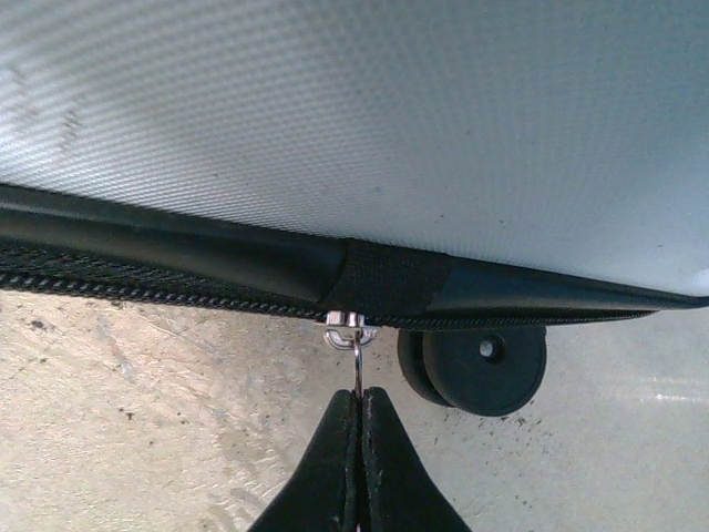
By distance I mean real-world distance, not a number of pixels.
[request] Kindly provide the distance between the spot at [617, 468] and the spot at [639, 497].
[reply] 1.1 inches.
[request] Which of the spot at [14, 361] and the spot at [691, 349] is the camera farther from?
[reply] The spot at [691, 349].
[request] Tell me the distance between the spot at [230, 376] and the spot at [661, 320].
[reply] 12.7 inches.
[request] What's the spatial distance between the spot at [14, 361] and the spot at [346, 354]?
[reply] 5.0 inches.
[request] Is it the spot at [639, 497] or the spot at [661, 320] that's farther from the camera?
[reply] The spot at [661, 320].
